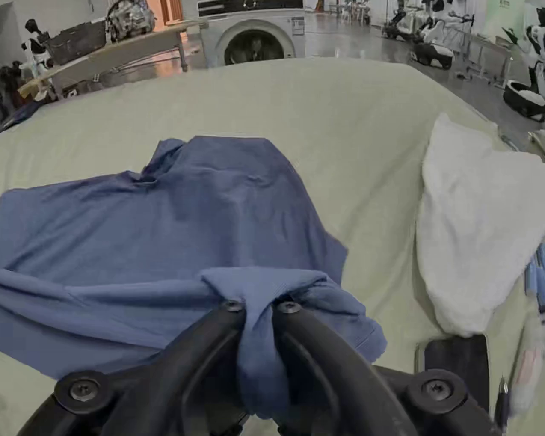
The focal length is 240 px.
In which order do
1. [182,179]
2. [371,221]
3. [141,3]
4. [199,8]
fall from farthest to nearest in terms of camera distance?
[199,8], [141,3], [182,179], [371,221]

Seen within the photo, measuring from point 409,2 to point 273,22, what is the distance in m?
5.891

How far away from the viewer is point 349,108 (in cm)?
45.8

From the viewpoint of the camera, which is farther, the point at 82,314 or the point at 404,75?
the point at 404,75

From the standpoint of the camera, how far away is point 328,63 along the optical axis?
27.65 inches

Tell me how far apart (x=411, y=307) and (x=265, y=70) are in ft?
2.374

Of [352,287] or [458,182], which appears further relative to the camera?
[458,182]

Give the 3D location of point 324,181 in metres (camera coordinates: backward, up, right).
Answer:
(-0.320, 0.048, 0.070)

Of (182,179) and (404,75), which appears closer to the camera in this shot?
(182,179)

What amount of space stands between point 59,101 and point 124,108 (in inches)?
26.02

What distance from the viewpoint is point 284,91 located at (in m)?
0.527

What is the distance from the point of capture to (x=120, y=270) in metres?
0.246

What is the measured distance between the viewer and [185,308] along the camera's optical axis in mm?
174

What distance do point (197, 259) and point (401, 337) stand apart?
0.218 meters

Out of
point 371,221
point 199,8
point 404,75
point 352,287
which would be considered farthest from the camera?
point 199,8

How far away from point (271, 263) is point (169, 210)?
15.6 cm

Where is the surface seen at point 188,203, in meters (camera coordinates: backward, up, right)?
(-0.294, 0.016, -0.106)

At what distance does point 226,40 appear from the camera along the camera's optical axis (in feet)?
3.560

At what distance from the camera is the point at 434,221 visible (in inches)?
9.22

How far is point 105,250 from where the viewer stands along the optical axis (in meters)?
0.263

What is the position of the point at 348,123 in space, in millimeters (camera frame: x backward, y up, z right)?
(-418, 174, 146)

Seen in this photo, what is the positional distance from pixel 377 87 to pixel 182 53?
1154 millimetres

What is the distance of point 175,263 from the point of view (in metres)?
0.251
